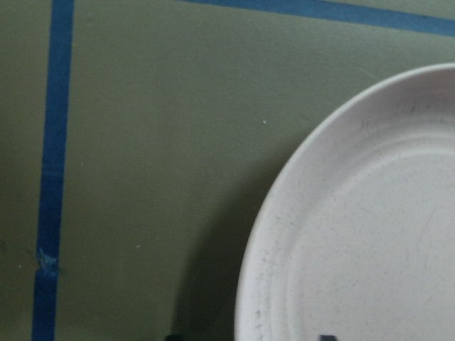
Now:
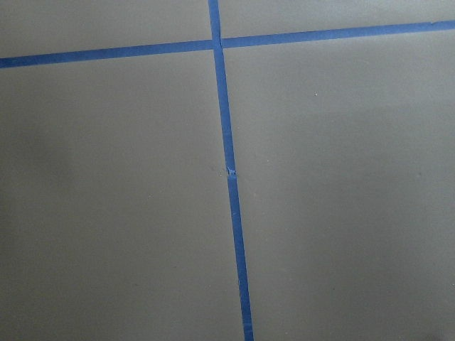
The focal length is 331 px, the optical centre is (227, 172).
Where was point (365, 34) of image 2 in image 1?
[375, 24]
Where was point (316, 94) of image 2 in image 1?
[264, 122]
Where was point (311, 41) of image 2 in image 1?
[269, 15]
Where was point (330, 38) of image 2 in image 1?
[307, 17]
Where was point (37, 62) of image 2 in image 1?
out of view
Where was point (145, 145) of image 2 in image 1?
out of view
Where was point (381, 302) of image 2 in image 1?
out of view
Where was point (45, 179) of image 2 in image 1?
out of view
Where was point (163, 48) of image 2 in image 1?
out of view
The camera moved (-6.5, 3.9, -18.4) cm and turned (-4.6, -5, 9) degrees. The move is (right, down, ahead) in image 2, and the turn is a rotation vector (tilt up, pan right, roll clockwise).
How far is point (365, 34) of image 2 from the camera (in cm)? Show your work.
In image 1: (375, 24)
Lens distortion: small
With the camera's turn undone = (375, 24) rotated by (4.6, 5, -9) degrees = (389, -42)
Parallax in y = -42 - 34 = -76 px
Pixels from centre = -42 - 172 = -214 px
Depth = (focal length · move down - pixels from centre · move ahead) / parallax = (331 · 3.9 - (-214) · (-18.4)) / (-76) = (1290.9 - 3937.6) / (-76) = -2646.7 / (-76) = 34.8 cm
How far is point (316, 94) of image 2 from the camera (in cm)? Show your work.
In image 1: (264, 122)
Lens distortion: small
With the camera's turn undone = (264, 122) rotated by (4.6, 5, -9) degrees = (284, 86)
Parallax in x = 284 - 316 = -32 px
Pixels from centre = 284 - 227 = 57 px
Depth = (focal length · move right - pixels from centre · move ahead) / parallax = (331 · (-6.5) - 57 · (-18.4)) / (-32) = (-2151.5 - (-1048.8)) / (-32) = -1102.7 / (-32) = 34.5 cm
